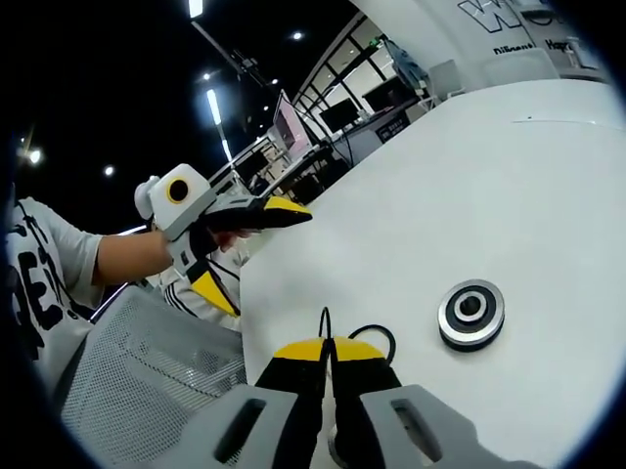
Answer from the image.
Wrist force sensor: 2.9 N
From the camera's point of view, is point (326, 75) or point (469, 136) farther away? Answer in a sentence. That would be point (326, 75).
Is point (432, 94) more in the foreground than the wheel at (471, 313)? Return a boolean. false
How much further away from here is point (381, 79) than point (431, 106)? Roughly is fine. Answer in a sentence. It's 0.88 m farther away.
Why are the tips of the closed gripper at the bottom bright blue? They're yellow, not blue.
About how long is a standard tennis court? A standard tennis court is about 23.8 metres long.
Tell me whether point (381, 204) is closer to the camera than point (339, 209). Return a boolean. true
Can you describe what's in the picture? A gripper with yellow tips points over a white table holding a round, bearing-like part, while a person at the left holds another gripper and desks with monitors stand in the background.
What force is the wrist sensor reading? 2.9 N
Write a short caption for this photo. A gripper's view of a white table with a round metal part on it.
